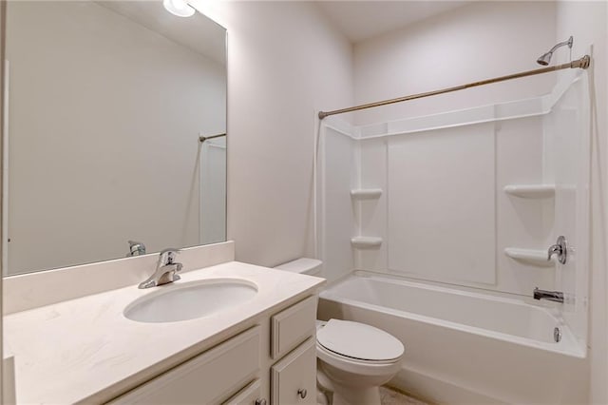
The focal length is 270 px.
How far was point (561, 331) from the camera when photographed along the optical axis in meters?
1.47

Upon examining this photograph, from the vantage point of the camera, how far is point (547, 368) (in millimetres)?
1277

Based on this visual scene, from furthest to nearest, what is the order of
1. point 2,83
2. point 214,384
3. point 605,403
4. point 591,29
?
1. point 591,29
2. point 605,403
3. point 214,384
4. point 2,83

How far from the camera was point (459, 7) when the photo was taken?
7.06ft

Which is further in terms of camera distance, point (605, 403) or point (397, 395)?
point (397, 395)

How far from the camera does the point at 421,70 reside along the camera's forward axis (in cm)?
233

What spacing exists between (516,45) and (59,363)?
2892 millimetres

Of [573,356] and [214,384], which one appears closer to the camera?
[214,384]

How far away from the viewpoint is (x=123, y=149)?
975 millimetres

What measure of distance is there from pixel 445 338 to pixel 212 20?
6.73 ft

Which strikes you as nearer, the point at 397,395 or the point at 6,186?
the point at 6,186

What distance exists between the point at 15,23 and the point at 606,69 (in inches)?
81.8

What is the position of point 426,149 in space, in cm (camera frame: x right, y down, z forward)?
(104, -45, 227)

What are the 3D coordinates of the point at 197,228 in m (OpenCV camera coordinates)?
(-0.48, 0.12, 1.21)

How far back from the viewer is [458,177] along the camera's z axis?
2.14 meters

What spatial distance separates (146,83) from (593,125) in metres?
1.94

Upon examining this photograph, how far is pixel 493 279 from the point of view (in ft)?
6.57

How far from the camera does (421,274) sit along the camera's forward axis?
7.50 feet

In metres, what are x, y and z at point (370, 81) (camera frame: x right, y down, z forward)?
(0.63, -1.16, 2.57)

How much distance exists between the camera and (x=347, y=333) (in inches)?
58.8

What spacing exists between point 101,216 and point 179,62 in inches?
28.5

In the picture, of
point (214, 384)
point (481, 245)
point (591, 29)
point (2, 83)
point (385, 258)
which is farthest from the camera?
point (385, 258)

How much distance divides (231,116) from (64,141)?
2.28ft
